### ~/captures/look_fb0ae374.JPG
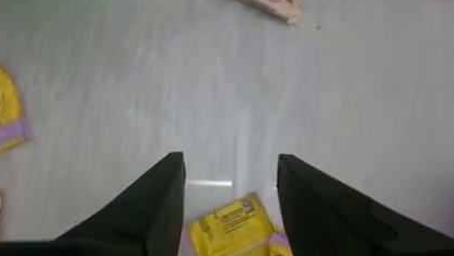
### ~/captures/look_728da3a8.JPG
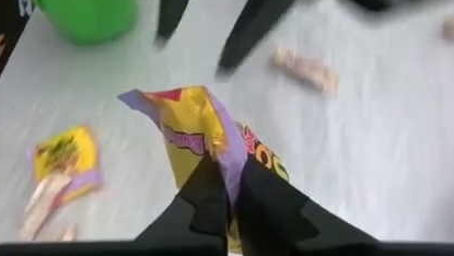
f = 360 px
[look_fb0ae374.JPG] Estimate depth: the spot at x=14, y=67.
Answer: Roughly 32.0cm from the viewpoint.
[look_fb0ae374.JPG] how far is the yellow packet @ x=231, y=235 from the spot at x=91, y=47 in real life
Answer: roughly 22.1cm
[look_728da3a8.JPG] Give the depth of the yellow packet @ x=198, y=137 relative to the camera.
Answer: Its depth is about 10.9cm.
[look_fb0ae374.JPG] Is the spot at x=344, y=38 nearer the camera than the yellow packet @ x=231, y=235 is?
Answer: No.
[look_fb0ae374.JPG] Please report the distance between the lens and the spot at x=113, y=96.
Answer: I'd estimate 33.1cm.
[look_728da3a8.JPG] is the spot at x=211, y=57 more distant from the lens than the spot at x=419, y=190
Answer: Yes.
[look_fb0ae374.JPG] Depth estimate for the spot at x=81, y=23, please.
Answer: Around 34.1cm.
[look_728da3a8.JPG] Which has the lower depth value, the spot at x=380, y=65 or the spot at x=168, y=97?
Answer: Closer: the spot at x=168, y=97
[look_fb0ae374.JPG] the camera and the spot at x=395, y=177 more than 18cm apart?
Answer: Yes.
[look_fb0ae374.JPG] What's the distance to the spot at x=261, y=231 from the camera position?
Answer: Around 31.8cm.
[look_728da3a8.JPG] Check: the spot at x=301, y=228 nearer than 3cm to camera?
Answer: No.
